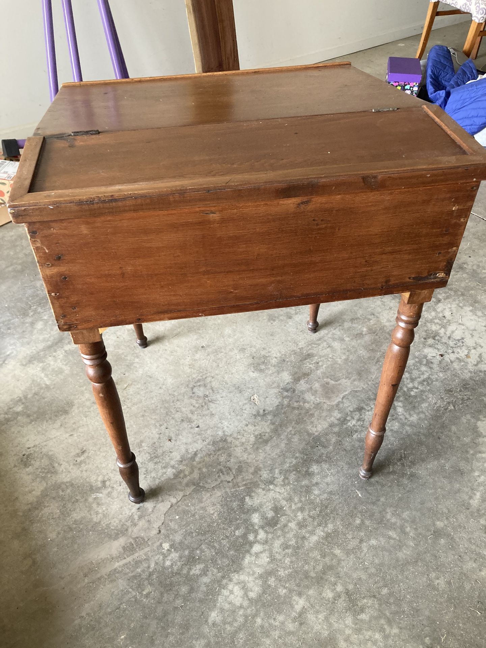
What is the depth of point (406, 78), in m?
3.268
